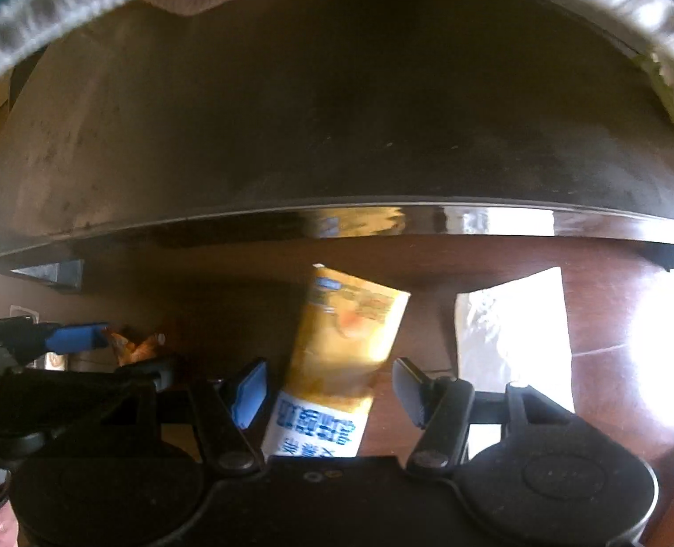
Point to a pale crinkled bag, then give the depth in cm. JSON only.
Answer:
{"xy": [514, 337], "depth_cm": 17.3}

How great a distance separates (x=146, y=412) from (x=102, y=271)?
0.633ft

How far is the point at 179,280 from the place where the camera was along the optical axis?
203 mm

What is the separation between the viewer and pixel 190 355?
19.7 cm

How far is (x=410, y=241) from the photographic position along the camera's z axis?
19.2cm

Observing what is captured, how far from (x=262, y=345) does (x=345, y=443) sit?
0.083 meters

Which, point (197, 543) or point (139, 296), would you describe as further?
point (139, 296)

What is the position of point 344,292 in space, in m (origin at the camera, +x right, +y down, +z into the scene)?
(0.003, 0.008, 0.141)

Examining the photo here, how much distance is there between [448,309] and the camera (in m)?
0.187

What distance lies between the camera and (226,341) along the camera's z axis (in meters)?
0.197

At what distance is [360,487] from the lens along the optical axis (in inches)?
1.87

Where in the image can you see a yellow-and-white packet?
[336,358]

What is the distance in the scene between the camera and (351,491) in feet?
0.153

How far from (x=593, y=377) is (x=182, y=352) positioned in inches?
11.39

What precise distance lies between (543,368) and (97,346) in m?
0.302

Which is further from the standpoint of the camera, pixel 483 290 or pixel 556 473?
pixel 483 290

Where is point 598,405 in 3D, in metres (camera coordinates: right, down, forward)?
(0.195, 0.095, 0.173)

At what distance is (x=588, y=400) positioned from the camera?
0.174 m
